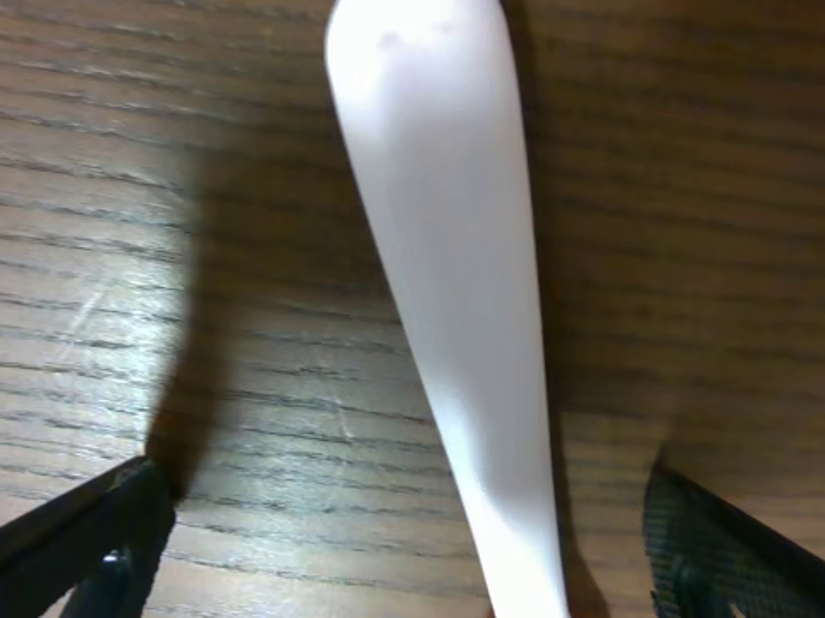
In the tool frame, the white utensil is offset from the fingertips by 3 mm to the right, 70 mm up and 1 mm forward.
